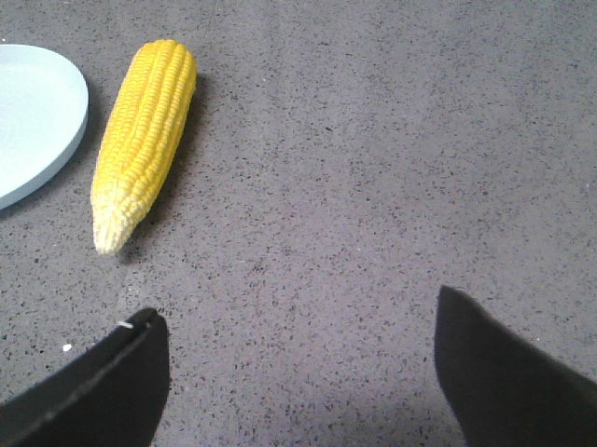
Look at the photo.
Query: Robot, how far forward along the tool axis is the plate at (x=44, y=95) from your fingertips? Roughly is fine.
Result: 30 cm
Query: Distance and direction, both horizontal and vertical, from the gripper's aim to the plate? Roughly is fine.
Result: Left: 22 cm / up: 3 cm
